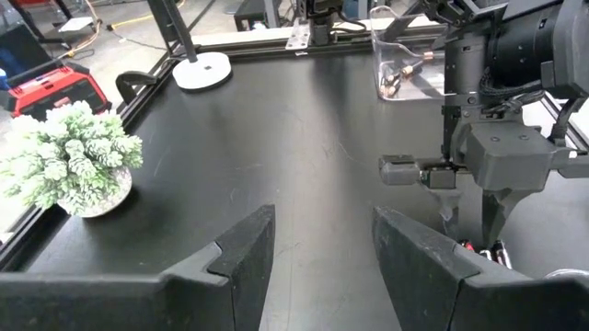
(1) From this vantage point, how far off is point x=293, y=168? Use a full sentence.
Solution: The z-distance from the camera to point x=293, y=168 is 539 millimeters.
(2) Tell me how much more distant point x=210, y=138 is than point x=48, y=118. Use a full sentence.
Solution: The offset in depth of point x=210, y=138 relative to point x=48, y=118 is 223 millimeters.
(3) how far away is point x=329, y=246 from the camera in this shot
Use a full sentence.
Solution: Seen from the camera, point x=329, y=246 lies at a depth of 414 millimeters.
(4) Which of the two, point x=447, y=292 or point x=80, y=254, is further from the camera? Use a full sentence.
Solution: Out of point x=447, y=292 and point x=80, y=254, the one further from the camera is point x=80, y=254.
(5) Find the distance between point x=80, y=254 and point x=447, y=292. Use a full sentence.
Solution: The segment joining point x=80, y=254 and point x=447, y=292 has a length of 554 millimeters.
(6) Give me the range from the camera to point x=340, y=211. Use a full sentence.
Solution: Point x=340, y=211 is at a depth of 455 millimeters.
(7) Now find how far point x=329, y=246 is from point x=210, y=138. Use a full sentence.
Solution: The real-world distance between point x=210, y=138 and point x=329, y=246 is approximately 368 millimeters.
